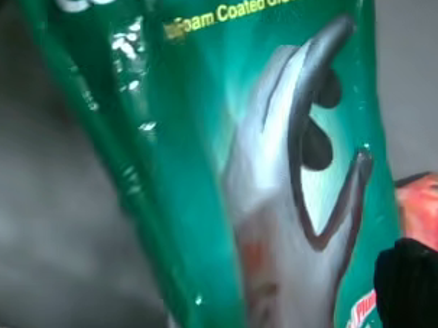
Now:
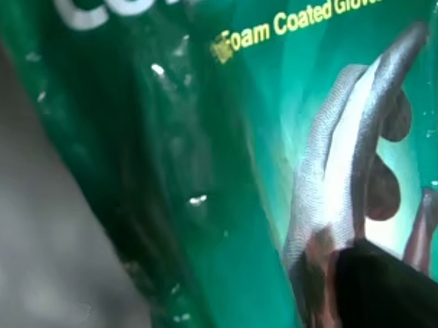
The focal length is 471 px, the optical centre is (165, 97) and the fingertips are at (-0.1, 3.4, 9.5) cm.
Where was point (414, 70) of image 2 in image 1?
[343, 52]
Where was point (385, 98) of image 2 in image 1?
[316, 73]
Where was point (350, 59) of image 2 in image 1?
[283, 41]
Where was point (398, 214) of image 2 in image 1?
[331, 167]
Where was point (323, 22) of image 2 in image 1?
[257, 12]
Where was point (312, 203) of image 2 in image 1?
[252, 148]
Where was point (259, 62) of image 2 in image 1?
[206, 42]
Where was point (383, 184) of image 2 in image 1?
[316, 140]
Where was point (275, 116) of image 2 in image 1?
[220, 82]
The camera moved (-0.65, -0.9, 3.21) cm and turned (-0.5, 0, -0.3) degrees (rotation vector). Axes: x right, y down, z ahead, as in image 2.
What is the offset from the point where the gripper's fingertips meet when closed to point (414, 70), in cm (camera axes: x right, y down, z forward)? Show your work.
Match in image 1: (343, 52)
Lens distortion: small
Corrected for the turn = (343, 52) rotated by (0.5, 0, 0.3) degrees = (343, 49)
Disparity in x = 343 - 414 = -71 px
Pixels from centre = 343 - 165 = 178 px
Depth = (focal length * move right - pixels from centre * move ahead) / disparity = (471 * (-0.65) - 178 * 3.21) / (-71) = (-306.15 - 571.38) / (-71) = -877.53 / (-71) = 12.4 cm
Right of the camera = (x - centre x) * depth / focal length = (414 - 165) * 12.4 / 471 = 6.6 cm
Down from the camera = (y - centre y) * depth / focal length = (70 - 97) * 12.4 / 471 = -0.7 cm
From the fingertips = (right, down, depth) - fingertips = (6.6, -0.7, 12.4) - (-0.1, 3.4, 9.5) = (6.7, -4.1, 2.9) cm
Between the fingers? no
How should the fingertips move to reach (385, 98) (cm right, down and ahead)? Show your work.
Match in image 1: (316, 73)
Lens distortion: small
Corrected for the turn = (316, 73) rotated by (0.5, 0, 0.3) degrees = (316, 70)
Disparity in x = 316 - 385 = -69 px
Pixels from centre = 316 - 165 = 151 px
Depth = (focal length * move right - pixels from centre * move ahead) / disparity = (471 * (-0.65) - 151 * 3.21) / (-69) = (-306.15 - 484.71) / (-69) = -790.86 / (-69) = 11.5 cm
Right of the camera = (x - centre x) * depth / focal length = (385 - 165) * 11.5 / 471 = 5.4 cm
Down from the camera = (y - centre y) * depth / focal length = (98 - 97) * 11.5 / 471 = 0.0 cm
From the fingertips = (right, down, depth) - fingertips = (5.4, 0.0, 11.5) - (-0.1, 3.4, 9.5) = (5.5, -3.4, 2.0) cm
Between the fingers? no
